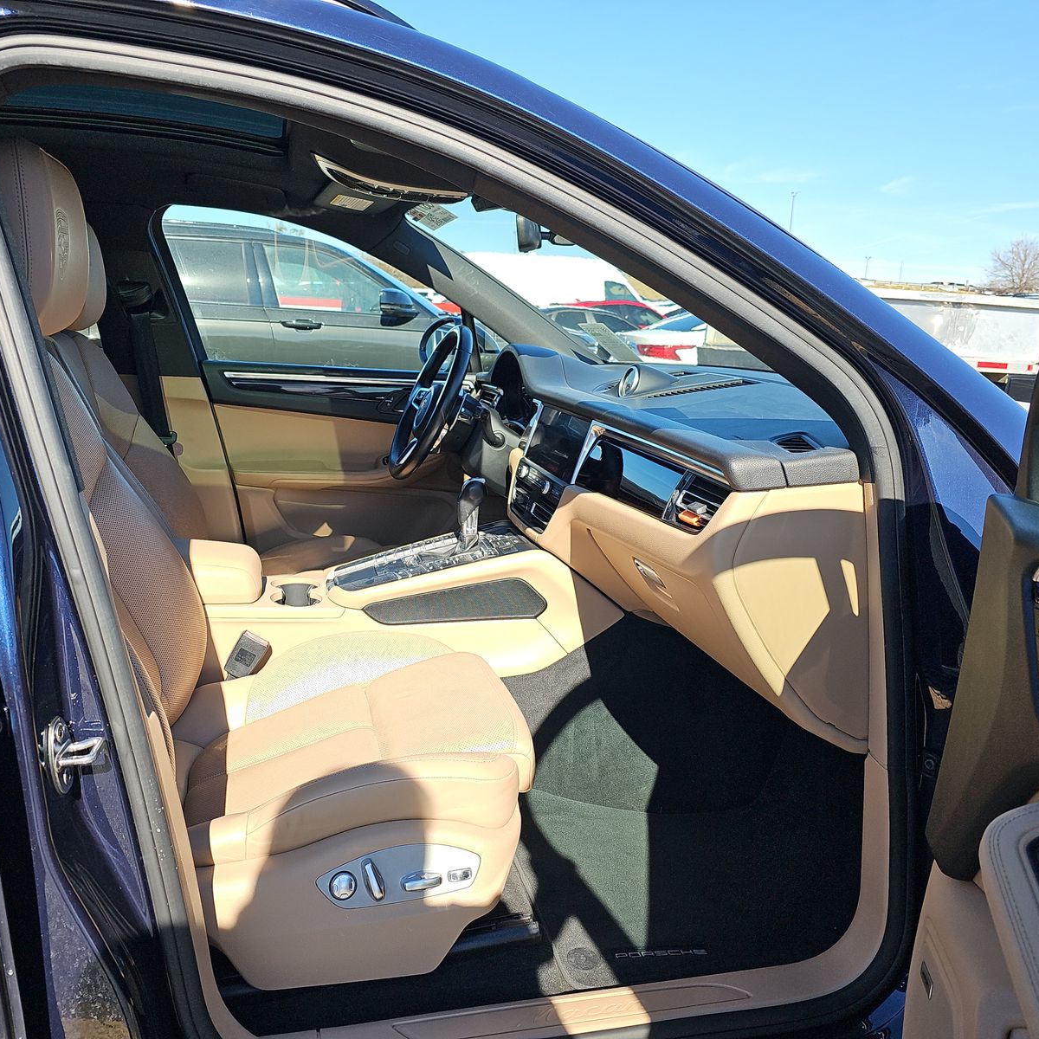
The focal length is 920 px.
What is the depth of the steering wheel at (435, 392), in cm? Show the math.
Edges: (468, 326), (398, 479)
Real size ≈ 37.0 cm
Apparent size = sqrt((468 - 398)^2 + (479 - 326)^2) = 168 px
Depth = focal length * real size / apparent size = 920 * 37.0 / 168 = 202.6 cm
